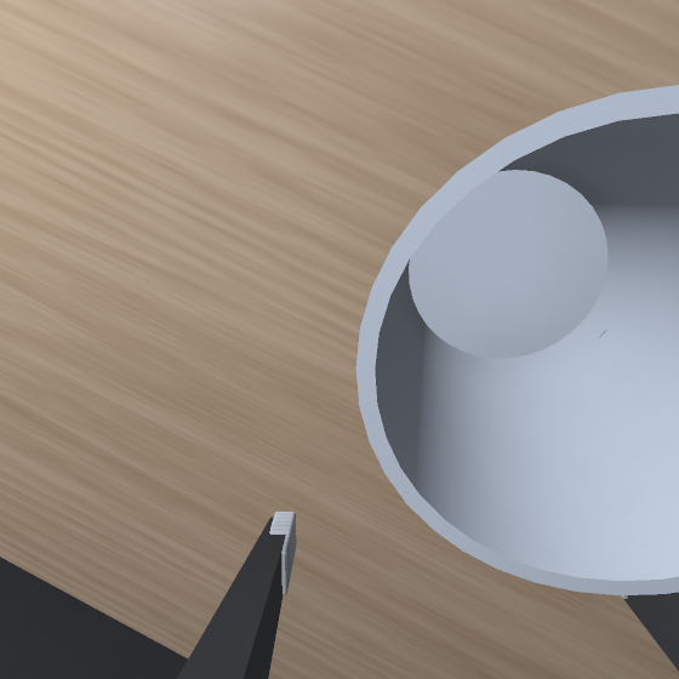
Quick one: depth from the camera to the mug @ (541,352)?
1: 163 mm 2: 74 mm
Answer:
1
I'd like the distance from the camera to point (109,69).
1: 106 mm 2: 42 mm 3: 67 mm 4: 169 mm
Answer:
4
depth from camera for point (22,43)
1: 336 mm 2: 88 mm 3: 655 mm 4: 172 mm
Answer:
4
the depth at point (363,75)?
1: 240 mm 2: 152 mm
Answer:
2
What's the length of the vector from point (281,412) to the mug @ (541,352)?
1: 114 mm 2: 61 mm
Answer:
1
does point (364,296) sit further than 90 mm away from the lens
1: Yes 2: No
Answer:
1
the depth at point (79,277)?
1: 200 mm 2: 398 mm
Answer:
1
